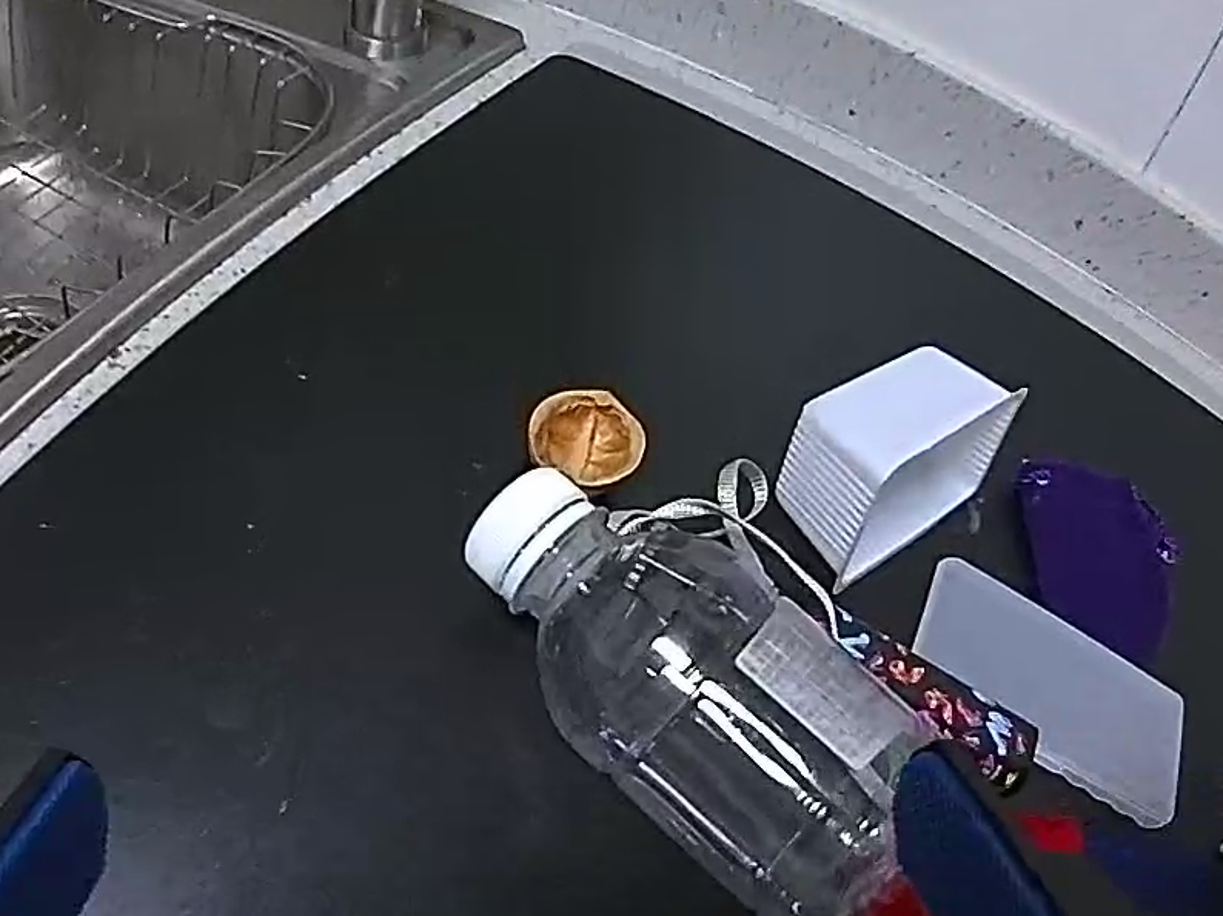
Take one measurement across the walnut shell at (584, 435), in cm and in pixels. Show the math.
Real span ≈ 3.5 cm
Opposite edges: (531, 410), (641, 462)
Apparent span = √((641 − 531)² + (462 − 410)²) = 122 px
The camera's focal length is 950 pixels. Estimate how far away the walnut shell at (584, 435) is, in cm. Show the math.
Depth = focal length × real span ÷ apparent span = 950 × 3.5 ÷ 122 = 27.3 cm
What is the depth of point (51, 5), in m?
0.462
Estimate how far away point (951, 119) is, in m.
0.397
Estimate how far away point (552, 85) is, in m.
0.418
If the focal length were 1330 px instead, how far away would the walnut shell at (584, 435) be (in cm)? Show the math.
Depth = focal length × real span ÷ apparent span = 1330 × 3.5 ÷ 122 = 38.2 cm
